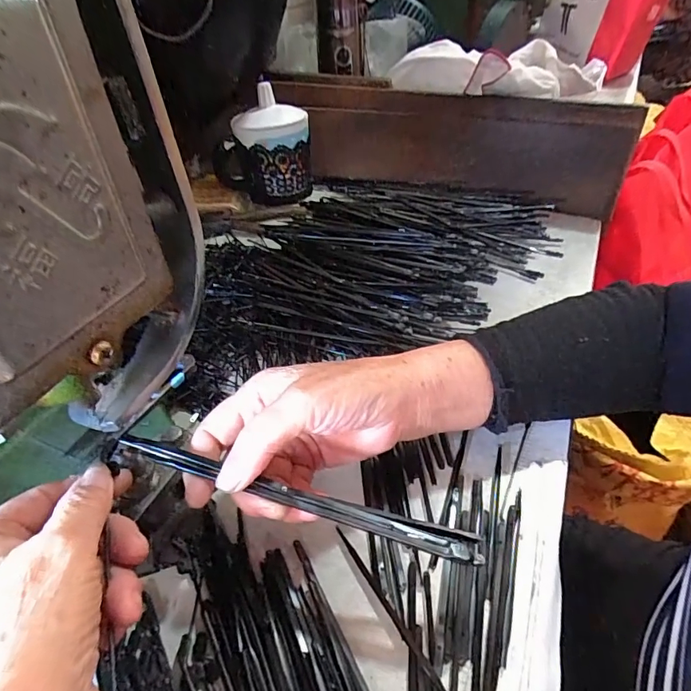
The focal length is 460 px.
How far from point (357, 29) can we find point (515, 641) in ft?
2.396

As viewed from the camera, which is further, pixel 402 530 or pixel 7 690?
pixel 402 530

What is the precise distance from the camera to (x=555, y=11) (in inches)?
37.76

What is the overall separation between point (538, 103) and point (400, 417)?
1.445 feet

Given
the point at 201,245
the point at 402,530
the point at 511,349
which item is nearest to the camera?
the point at 402,530

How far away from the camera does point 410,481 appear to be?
29.3 centimetres

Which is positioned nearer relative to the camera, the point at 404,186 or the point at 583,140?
the point at 583,140

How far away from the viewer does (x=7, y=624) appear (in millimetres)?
141

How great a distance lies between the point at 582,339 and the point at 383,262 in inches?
7.94

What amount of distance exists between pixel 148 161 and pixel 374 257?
0.260 meters

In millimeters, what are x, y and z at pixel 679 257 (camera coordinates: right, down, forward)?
(548, -145, 754)

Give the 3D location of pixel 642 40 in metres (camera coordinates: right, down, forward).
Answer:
(0.658, -0.676, 1.017)

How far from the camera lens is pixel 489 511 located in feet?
0.899

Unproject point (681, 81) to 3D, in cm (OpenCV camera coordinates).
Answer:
(117.7, -92.5, 161.2)

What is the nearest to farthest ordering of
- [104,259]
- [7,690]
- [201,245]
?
[7,690], [104,259], [201,245]

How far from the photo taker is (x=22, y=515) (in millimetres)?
188

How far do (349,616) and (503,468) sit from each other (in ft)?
0.428

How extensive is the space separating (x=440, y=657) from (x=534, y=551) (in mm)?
76

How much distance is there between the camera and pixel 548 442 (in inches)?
12.10

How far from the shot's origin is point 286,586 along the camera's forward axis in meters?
0.248

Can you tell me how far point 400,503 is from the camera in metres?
0.284

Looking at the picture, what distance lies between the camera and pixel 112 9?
0.170 m

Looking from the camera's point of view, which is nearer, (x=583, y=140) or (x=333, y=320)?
(x=333, y=320)
